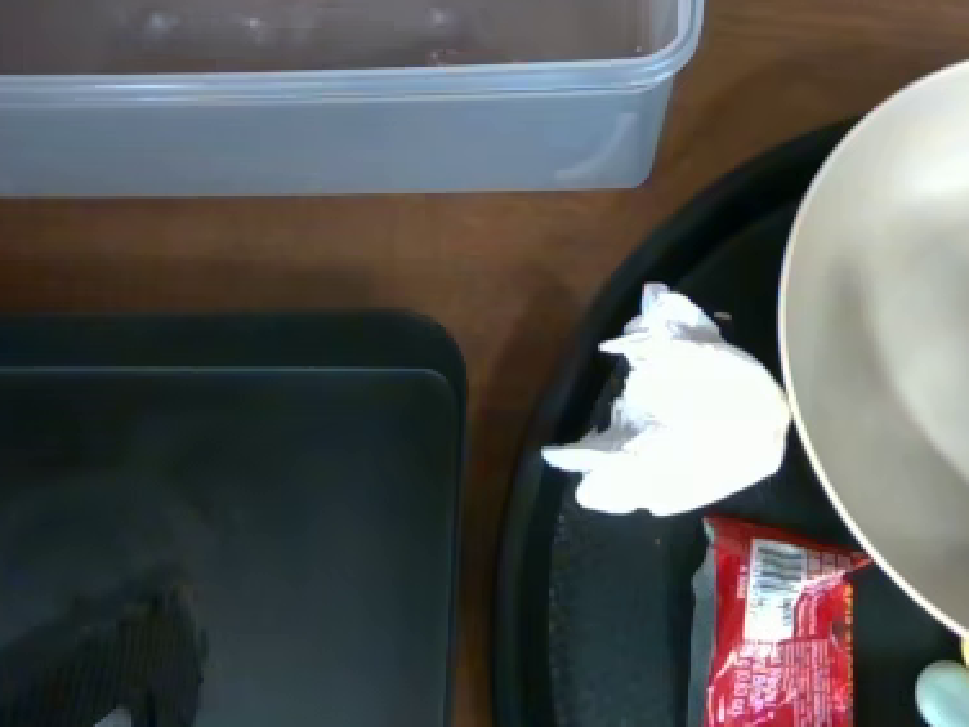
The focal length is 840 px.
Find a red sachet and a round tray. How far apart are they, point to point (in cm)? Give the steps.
Red sachet: at (774, 591), depth ≈ 26.2 cm
Round tray: at (591, 632), depth ≈ 27.3 cm
Difference across the image ≈ 6.0 cm
Depth difference = 27.3 - 26.2 = 1.1 cm
Distance = √(difference across the image² + depth difference²) = √(6.0² + 1.1²) = 6.1 cm
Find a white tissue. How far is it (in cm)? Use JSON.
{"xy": [694, 439], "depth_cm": 25.9}
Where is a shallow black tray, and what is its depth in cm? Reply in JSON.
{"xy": [34, 457], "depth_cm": 29.4}
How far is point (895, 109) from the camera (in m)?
0.28
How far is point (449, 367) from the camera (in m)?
0.30
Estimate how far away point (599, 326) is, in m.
0.28
